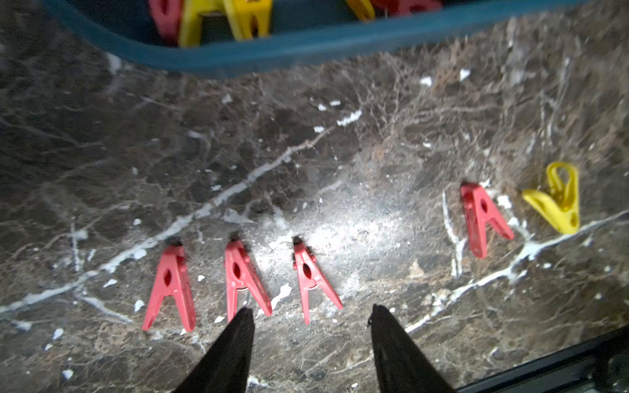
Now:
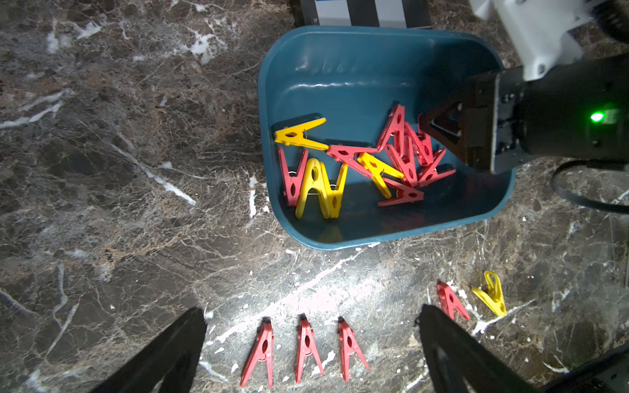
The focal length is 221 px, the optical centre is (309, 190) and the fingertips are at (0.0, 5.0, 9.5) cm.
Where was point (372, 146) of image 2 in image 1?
out of view
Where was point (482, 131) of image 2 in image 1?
out of view
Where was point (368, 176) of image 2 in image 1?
out of view
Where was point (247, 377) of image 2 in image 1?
[149, 317]
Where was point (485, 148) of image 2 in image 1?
out of view
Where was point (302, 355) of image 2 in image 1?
[232, 289]
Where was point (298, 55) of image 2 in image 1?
out of view
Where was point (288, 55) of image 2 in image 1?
out of view
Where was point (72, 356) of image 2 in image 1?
out of view
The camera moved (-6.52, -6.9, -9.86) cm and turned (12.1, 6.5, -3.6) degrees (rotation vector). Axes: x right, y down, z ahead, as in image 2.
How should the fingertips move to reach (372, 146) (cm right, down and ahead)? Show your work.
Match in image 1: out of view, so can't triangulate
Depth by eye ≈ 25.2 cm
Right of the camera ≈ 7.2 cm
Down from the camera ≈ -4.7 cm
Offset = (right, down, depth) - fingertips = (7.2, -4.7, 25.2) - (0.0, 5.0, 9.5) = (7.2, -9.7, 15.7) cm
If I closed now, would that point be between the fingertips? no
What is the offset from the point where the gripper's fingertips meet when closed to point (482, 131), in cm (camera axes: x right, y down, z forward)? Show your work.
Match in image 1: out of view, so can't triangulate
Depth by eye ≈ 15.6 cm
Right of the camera ≈ 12.3 cm
Down from the camera ≈ -4.0 cm
Offset = (right, down, depth) - fingertips = (12.3, -4.0, 15.6) - (0.0, 5.0, 9.5) = (12.3, -9.0, 6.1) cm
If I closed now, would that point be between the fingertips? no
